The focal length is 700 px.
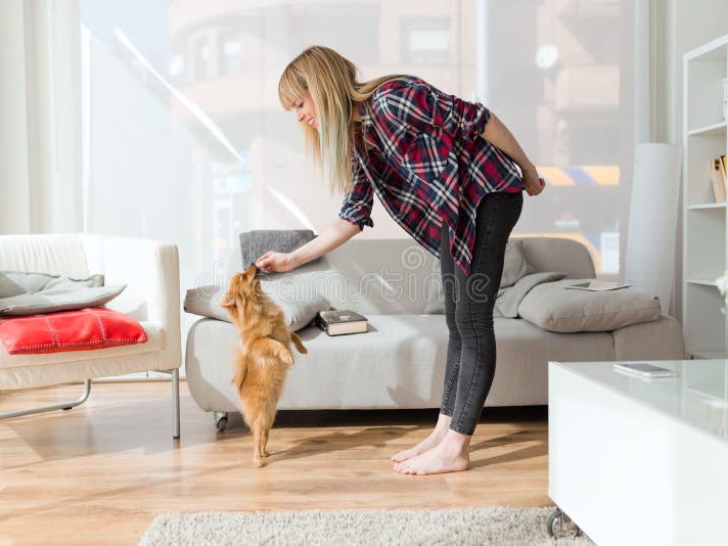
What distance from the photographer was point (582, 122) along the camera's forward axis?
3.92 metres

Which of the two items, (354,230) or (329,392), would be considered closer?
(354,230)

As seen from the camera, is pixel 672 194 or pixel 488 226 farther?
pixel 672 194

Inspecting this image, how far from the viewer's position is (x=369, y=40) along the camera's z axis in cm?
384

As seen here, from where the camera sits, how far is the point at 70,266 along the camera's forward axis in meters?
2.95

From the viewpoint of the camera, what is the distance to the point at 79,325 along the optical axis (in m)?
2.27

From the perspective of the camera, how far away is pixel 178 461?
230cm

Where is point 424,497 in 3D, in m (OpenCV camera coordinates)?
(0.17, 0.61, 1.93)

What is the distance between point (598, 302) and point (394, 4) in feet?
6.86

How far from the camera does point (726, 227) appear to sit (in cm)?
350

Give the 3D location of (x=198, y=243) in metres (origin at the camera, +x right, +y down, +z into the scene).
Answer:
(-0.90, -0.16, 3.83)

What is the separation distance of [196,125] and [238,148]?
0.26m

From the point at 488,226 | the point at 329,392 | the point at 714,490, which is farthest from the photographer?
the point at 329,392

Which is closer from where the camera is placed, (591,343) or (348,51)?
(591,343)

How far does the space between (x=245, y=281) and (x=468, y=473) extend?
90 cm

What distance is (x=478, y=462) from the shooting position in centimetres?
225

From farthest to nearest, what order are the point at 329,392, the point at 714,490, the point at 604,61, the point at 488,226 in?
the point at 604,61 → the point at 329,392 → the point at 488,226 → the point at 714,490

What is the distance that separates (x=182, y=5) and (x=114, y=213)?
3.85ft

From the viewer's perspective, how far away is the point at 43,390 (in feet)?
11.4

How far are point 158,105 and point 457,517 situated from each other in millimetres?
2861

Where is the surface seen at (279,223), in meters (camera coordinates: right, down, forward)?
(-0.46, -0.27, 3.84)

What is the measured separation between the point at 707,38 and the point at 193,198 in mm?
2968

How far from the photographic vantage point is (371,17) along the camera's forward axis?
3828 mm
